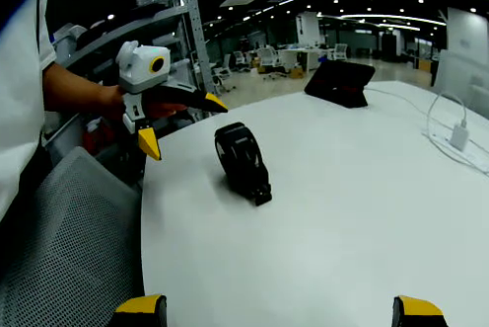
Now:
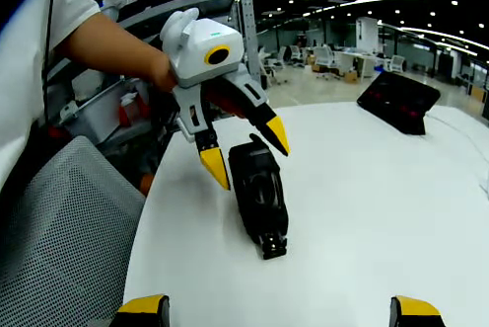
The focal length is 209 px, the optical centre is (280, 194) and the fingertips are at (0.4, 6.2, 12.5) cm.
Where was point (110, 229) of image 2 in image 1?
[115, 223]
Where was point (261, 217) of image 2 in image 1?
[248, 177]
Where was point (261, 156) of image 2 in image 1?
[242, 129]
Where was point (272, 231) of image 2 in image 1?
[257, 187]
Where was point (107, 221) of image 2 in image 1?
[111, 216]
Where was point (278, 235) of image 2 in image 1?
[263, 186]
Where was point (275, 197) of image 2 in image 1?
[256, 157]
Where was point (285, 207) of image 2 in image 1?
[264, 166]
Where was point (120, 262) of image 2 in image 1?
[127, 250]
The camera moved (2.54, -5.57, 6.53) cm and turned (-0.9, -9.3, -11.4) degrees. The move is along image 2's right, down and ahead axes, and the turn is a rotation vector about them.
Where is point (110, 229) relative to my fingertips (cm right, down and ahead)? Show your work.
Same point in image 1: (115, 223)
Lens distortion: too large to triangulate
Estimated depth: about 22.2 cm
Right of the camera: about -24.1 cm
Down from the camera: about 5.0 cm
Offset = (right, down, depth) - fingertips = (-24.1, 5.0, 22.2) - (0.4, 6.2, 12.5) = (-24.5, -1.2, 9.7) cm
Between the fingers? no
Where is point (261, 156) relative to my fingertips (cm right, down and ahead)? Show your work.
Same point in image 1: (242, 129)
Lens distortion: too large to triangulate
Estimated depth: about 19.2 cm
Right of the camera = (x - centre x) * depth / focal length = (261 - 280) * 19.2 / 209 = -1.7 cm
Down from the camera = (y - centre y) * depth / focal length = (156 - 194) * 19.2 / 209 = -3.5 cm
Offset = (right, down, depth) - fingertips = (-1.7, -3.5, 19.2) - (0.4, 6.2, 12.5) = (-2.1, -9.7, 6.7) cm
Between the fingers? no
